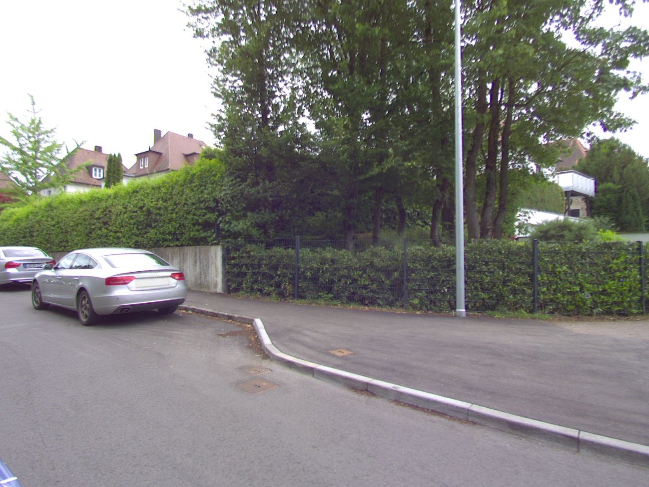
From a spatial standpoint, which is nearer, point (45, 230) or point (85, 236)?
point (85, 236)

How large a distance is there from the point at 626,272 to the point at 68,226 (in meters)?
18.9

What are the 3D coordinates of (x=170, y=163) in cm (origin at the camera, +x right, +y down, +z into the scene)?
(-1485, -748, 3819)

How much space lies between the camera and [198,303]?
9.29 m

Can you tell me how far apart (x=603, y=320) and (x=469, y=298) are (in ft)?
8.27

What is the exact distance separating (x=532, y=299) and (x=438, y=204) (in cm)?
522

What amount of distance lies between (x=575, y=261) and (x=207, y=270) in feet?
28.3

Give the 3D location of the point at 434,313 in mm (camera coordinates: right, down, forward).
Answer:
(2226, 1374, 8448)

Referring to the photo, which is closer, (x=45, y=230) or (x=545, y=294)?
(x=545, y=294)

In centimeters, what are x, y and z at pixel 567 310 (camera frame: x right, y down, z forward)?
(476, 128, 836)

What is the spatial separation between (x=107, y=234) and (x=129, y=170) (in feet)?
103

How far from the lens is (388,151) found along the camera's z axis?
992 cm

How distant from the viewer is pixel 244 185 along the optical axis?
11.8m

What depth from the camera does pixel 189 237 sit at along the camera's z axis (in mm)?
11659

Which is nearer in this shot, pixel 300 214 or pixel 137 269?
pixel 137 269

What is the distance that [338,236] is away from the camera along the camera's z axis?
1370 centimetres

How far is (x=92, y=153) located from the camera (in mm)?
49733

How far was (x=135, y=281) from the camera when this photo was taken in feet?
23.2

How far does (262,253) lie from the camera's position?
10.5m

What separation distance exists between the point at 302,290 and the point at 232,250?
7.88 feet

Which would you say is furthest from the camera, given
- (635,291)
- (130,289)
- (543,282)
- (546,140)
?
(546,140)

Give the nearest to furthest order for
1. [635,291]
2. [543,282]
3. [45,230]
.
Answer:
1. [543,282]
2. [635,291]
3. [45,230]

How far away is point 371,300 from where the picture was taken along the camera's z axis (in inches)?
361
